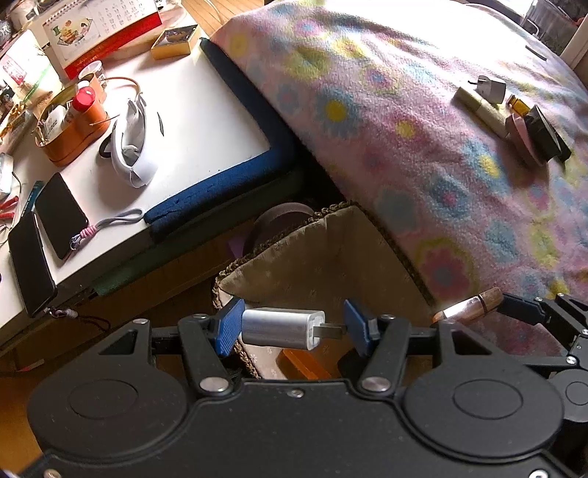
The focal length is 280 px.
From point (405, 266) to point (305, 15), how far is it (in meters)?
0.412

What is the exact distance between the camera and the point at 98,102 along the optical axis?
12.65 inches

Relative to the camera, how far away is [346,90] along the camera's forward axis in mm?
288

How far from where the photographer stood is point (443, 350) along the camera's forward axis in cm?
7.3

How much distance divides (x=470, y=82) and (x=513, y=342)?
0.331 meters

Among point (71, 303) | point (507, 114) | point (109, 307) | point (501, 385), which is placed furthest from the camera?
point (109, 307)

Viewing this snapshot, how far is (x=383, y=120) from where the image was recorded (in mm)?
269

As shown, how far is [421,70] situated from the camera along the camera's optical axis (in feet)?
0.920

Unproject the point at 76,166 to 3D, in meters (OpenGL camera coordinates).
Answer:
(-0.370, 0.120, -0.336)

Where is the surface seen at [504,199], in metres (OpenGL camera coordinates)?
(0.220, 0.042, -0.227)

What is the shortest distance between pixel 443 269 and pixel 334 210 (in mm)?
129

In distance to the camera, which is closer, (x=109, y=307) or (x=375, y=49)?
(x=375, y=49)

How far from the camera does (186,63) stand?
0.420 meters

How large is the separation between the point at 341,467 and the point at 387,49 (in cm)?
42.2

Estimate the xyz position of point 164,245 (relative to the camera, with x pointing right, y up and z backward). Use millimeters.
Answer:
(-182, -10, -345)

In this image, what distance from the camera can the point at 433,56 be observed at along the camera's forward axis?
0.959ft

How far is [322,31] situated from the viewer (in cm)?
32.5

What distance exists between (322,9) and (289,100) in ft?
0.660

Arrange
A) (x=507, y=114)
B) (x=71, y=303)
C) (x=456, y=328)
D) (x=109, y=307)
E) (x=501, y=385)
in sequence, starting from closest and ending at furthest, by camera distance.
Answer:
1. (x=501, y=385)
2. (x=456, y=328)
3. (x=507, y=114)
4. (x=71, y=303)
5. (x=109, y=307)

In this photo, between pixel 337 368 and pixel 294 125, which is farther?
pixel 294 125

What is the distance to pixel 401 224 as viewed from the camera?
26.9 cm

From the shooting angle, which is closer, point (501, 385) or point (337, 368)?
point (501, 385)

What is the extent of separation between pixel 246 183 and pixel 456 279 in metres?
0.264
